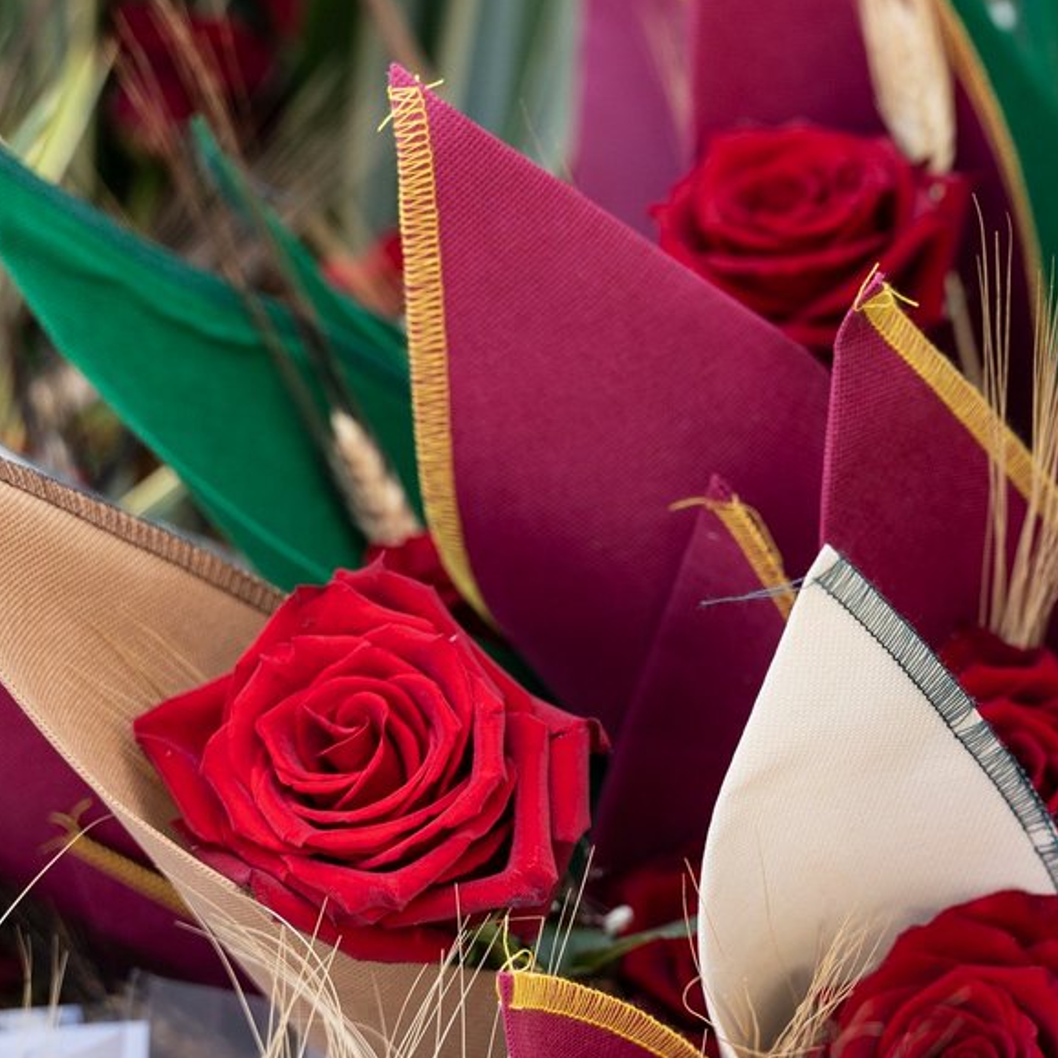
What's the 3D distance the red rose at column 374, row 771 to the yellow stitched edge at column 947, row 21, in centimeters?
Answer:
19.7 cm
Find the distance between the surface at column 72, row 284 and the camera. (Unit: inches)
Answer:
23.6 in
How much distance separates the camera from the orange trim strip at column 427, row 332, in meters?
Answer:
0.569 m
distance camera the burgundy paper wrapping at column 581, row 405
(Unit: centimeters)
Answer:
57.8 cm
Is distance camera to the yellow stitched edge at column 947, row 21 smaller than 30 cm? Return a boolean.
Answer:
false
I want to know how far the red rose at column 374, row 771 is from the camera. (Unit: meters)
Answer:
0.530 m
